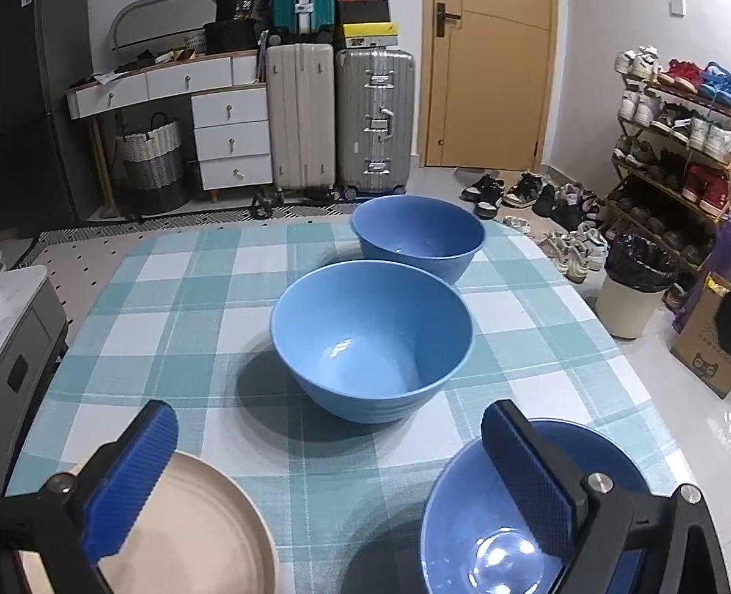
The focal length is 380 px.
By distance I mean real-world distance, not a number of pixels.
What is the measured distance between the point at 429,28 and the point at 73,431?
7.410 ft

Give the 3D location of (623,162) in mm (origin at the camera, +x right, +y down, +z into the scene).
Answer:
(1191, -600, 1335)

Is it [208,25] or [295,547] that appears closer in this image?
[295,547]

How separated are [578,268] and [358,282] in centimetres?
121.0

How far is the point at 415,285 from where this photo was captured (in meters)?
0.356

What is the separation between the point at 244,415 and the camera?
0.314 meters

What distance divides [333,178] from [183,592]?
169.6 cm

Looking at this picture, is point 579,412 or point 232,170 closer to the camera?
point 579,412

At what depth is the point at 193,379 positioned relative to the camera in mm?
340

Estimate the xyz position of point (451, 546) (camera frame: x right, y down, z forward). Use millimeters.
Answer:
(58, 156, 195)

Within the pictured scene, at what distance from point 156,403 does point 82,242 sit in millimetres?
1843

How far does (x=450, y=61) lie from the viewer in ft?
5.978

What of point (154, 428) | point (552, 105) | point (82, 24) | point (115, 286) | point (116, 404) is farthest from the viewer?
point (552, 105)

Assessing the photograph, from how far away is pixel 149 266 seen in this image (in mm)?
493

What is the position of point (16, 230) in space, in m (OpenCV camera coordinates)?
(-1.966, -0.384, 1.422)

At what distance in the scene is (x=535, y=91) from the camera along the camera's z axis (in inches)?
78.27

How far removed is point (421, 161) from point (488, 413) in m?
2.279

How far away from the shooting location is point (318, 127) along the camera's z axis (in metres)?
1.522

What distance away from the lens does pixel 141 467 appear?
7.6 centimetres

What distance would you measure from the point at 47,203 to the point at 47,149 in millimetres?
312

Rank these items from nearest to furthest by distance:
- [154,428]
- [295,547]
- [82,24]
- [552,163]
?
[154,428] → [295,547] → [82,24] → [552,163]

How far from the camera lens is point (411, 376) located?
1.158 feet

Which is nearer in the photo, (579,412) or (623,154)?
(579,412)
